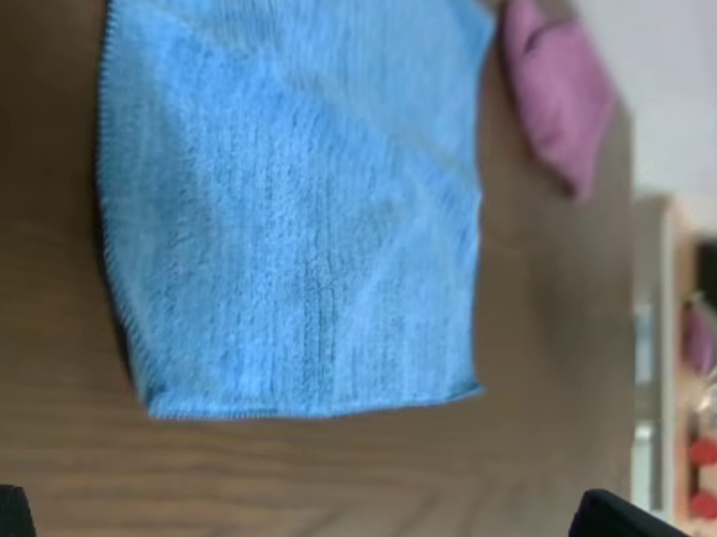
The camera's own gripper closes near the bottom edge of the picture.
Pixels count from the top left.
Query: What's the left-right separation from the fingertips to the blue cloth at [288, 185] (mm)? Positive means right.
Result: -3
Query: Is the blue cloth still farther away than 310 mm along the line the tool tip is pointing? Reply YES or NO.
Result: NO
